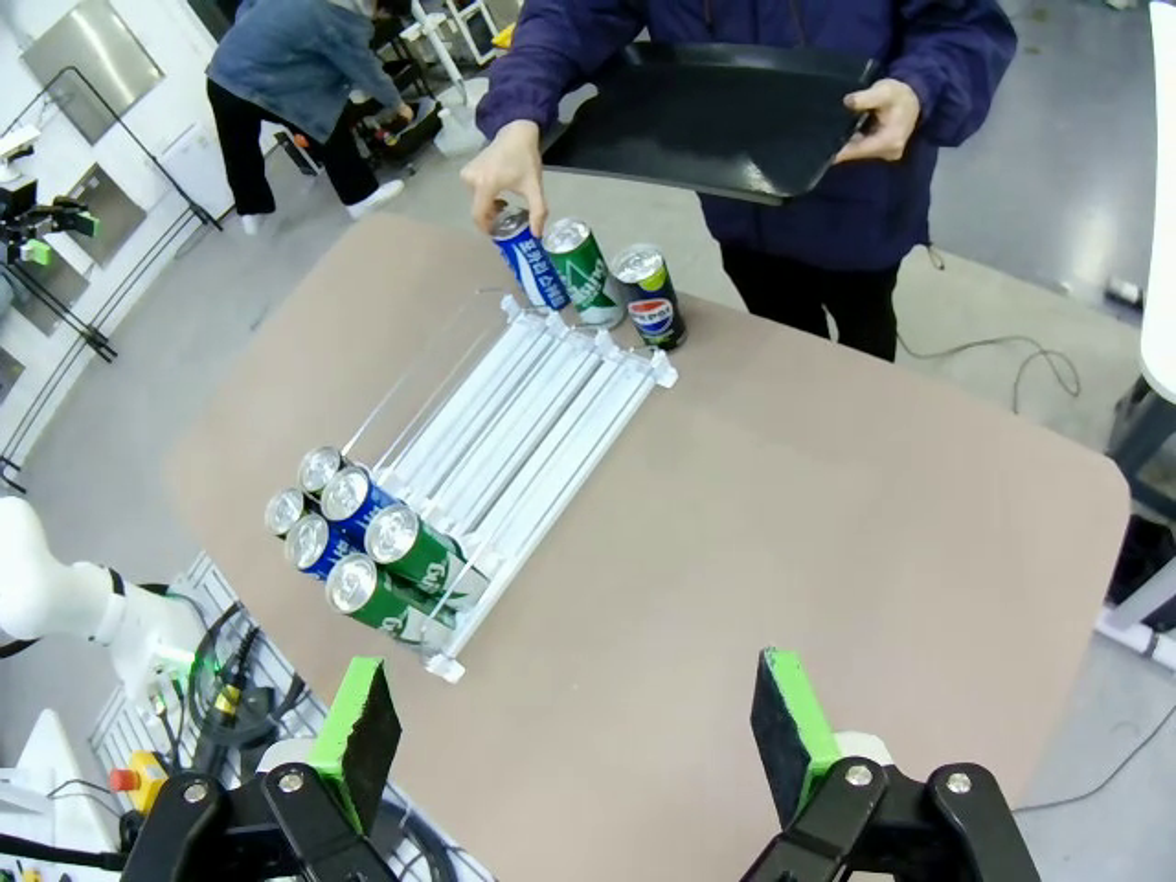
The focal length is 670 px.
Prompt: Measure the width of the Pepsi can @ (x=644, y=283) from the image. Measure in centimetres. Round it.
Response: About 5 cm, judging by the image.

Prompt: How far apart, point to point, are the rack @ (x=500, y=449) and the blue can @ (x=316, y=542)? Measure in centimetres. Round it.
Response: Somewhere around 23 cm.

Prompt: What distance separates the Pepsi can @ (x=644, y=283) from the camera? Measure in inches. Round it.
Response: Its depth is about 24 in.

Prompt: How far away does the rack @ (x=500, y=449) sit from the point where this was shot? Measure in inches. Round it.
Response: Maybe 28 in.

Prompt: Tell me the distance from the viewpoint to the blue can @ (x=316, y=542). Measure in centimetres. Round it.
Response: 54 cm from the camera.

